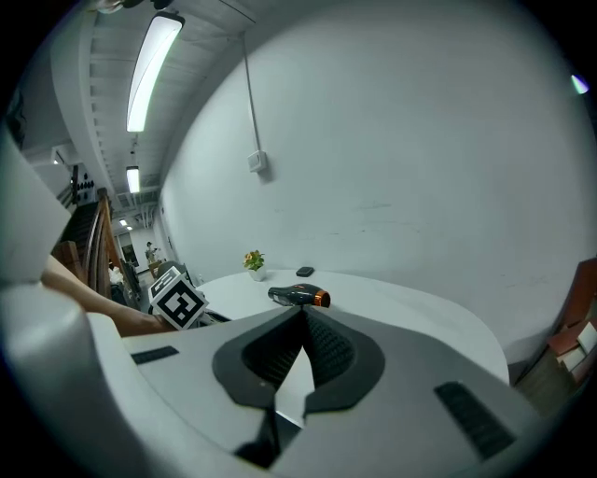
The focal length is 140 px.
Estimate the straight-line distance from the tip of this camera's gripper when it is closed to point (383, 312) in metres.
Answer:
0.358

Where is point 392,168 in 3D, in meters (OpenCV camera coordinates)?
(0.304, -0.230, 0.389)

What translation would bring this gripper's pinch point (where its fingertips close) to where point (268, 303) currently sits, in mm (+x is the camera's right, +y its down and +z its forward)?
(-111, 190, 383)

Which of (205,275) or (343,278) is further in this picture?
(205,275)

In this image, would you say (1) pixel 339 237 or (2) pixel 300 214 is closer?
(1) pixel 339 237

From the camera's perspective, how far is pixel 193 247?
1594mm

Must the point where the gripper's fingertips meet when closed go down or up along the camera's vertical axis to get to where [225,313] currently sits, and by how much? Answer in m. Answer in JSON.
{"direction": "down", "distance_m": 0.233}

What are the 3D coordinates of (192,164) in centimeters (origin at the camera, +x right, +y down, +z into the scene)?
(-105.5, -72.4, 109.7)

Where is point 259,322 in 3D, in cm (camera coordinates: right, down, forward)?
(-2.6, 5.4, 8.2)

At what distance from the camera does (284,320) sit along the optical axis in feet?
0.281

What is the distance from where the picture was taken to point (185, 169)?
1230 mm

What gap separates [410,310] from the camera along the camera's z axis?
0.983 feet

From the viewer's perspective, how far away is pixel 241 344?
58 mm

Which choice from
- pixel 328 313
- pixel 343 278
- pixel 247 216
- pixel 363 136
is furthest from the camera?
pixel 247 216

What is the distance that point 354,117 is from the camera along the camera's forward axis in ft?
1.293

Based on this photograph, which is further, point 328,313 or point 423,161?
point 423,161

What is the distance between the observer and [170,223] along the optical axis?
2.223 meters

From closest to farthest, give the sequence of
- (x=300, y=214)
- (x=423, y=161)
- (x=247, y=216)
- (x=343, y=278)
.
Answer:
1. (x=423, y=161)
2. (x=343, y=278)
3. (x=300, y=214)
4. (x=247, y=216)

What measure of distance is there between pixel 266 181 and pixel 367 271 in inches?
24.57

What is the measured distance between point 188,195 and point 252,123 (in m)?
1.197

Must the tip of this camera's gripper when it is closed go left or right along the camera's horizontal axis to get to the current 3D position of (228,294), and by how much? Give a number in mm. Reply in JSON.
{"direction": "left", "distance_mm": 333}

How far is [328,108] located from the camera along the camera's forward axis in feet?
1.392

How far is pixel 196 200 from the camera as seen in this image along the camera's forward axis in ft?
3.922

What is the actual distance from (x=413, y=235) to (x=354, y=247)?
8.61 inches

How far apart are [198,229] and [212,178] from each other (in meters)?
0.675

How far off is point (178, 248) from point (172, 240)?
22.96 inches

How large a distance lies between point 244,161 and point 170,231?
2982 millimetres
